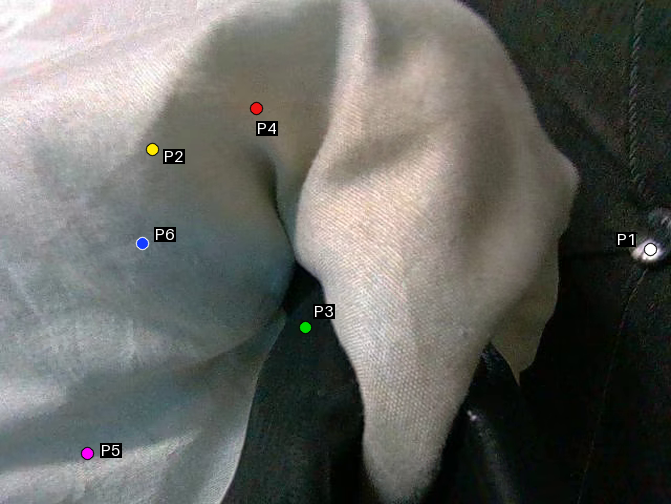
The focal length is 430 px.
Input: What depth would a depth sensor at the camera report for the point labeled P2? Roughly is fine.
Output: 2 inches.
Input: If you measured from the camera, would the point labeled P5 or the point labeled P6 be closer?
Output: The point labeled P6.
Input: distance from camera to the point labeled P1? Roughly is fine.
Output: 5 inches.
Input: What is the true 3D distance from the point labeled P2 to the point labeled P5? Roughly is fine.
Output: 3 inches.
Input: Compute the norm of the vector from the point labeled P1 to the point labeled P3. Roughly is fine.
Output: 5 inches.
